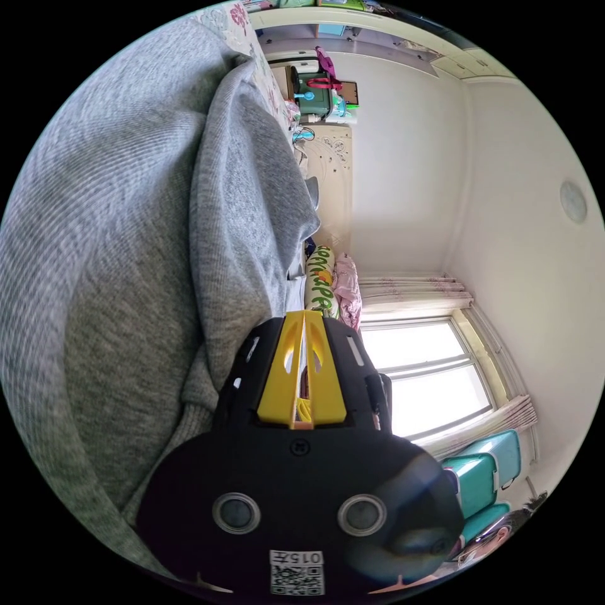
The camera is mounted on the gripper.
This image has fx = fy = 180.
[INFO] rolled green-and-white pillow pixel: x=321, y=280
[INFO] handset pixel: not found
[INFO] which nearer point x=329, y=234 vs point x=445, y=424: point x=445, y=424
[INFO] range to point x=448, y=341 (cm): 201
